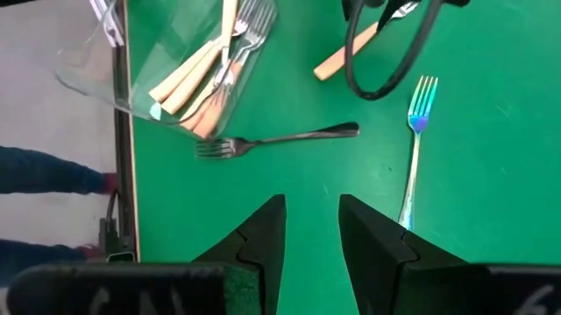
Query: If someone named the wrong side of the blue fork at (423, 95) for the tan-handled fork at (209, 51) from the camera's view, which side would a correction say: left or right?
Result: left
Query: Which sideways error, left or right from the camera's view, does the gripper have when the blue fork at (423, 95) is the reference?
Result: left
